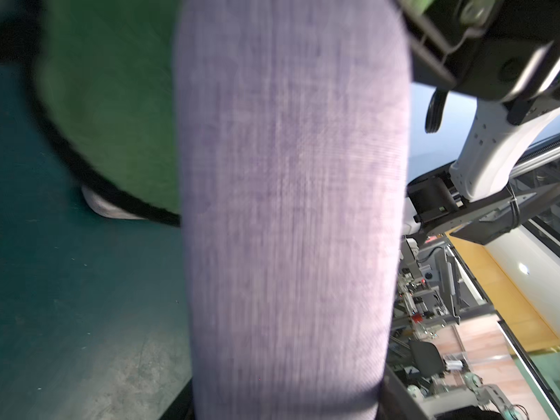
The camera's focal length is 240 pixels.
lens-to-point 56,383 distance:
20.9 centimetres
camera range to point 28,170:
26.2 centimetres
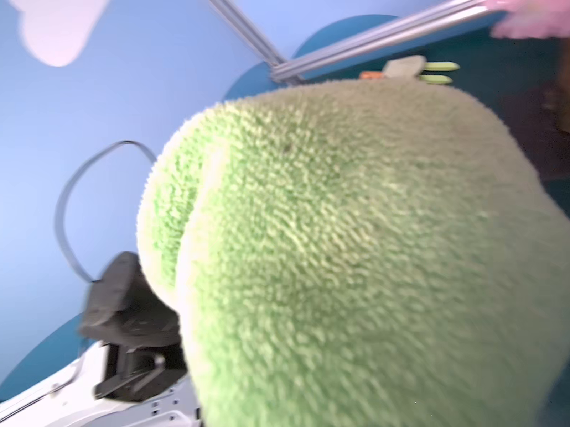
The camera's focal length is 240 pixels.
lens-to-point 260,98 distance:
6.0 centimetres
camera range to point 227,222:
5.5 centimetres
